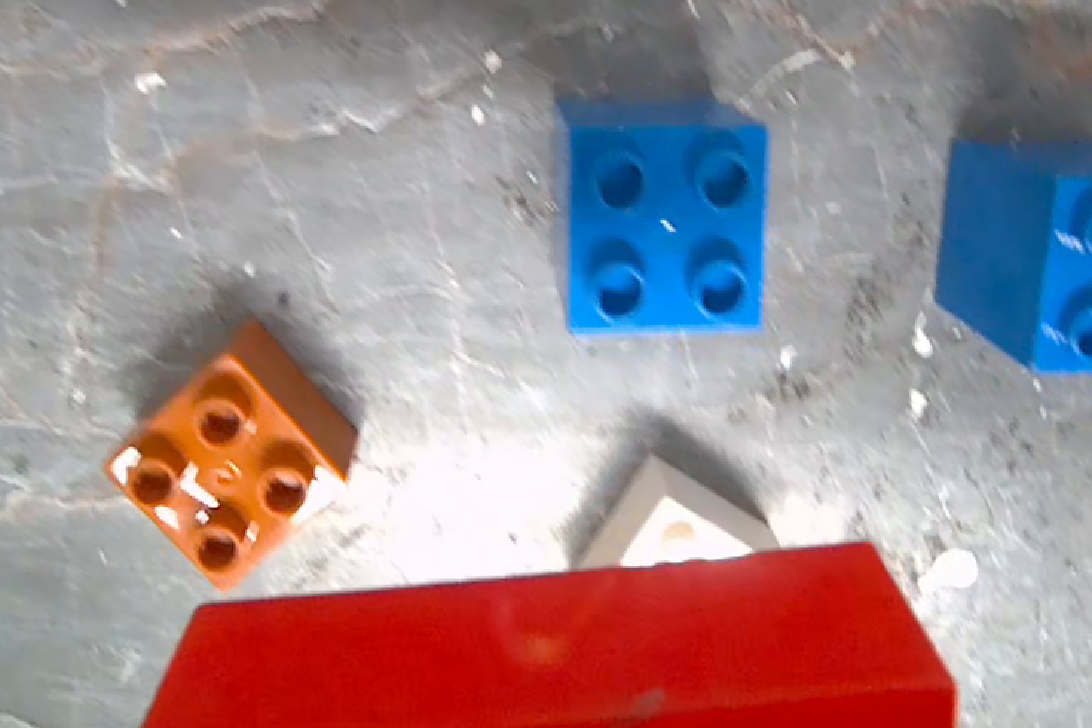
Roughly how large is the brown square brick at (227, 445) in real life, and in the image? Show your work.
True size ~ 3.0 cm
Endpoints: (176, 392), (299, 519)
Size in the image = sqrt((299 - 176)**2 + (519 - 392)**2) = 177 px
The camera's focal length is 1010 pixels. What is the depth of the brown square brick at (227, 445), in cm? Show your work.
Depth = focal length * true size / size in the image = 1010 * 3.0 / 177 = 17.1 cm
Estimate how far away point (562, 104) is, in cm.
18.8
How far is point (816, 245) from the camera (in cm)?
19.9
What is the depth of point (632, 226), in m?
0.154
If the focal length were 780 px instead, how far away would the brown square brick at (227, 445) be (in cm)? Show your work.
Depth = focal length * true size / size in the image = 780 * 3.0 / 177 = 13.2 cm
